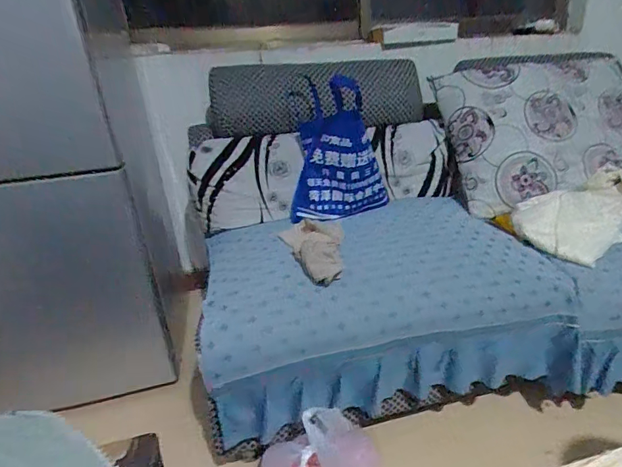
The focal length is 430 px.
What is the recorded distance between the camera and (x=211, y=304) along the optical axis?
41.61 inches

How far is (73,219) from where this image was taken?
1498mm

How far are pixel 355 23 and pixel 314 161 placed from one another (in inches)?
30.42

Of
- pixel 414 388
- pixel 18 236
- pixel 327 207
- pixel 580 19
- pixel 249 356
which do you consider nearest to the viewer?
pixel 249 356

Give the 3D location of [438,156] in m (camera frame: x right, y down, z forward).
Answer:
(0.452, -0.272, 1.487)

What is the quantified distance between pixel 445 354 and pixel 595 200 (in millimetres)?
653

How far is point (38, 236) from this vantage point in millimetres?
1470

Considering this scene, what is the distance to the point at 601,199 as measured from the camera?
1.193 metres

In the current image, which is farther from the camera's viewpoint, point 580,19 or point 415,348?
point 580,19

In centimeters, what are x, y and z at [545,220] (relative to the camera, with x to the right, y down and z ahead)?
(66.3, -3.5, 116.3)

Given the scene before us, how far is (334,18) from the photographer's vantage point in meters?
1.514

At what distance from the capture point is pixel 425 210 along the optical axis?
1.305 metres

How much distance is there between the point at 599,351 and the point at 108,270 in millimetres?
1534

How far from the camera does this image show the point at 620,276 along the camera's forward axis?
1.038 metres

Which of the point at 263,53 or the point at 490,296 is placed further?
the point at 263,53

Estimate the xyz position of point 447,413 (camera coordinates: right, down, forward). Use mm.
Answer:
(396, 521, 1219)

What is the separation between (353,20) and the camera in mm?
1636

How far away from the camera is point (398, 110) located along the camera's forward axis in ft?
5.112

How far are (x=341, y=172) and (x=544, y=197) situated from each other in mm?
613

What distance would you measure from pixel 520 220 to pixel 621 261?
273 millimetres

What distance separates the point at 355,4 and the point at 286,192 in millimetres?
702

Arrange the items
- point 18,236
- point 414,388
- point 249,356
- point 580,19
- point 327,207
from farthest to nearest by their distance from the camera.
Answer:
point 580,19 > point 18,236 > point 327,207 > point 414,388 > point 249,356

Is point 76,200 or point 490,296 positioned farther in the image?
point 76,200
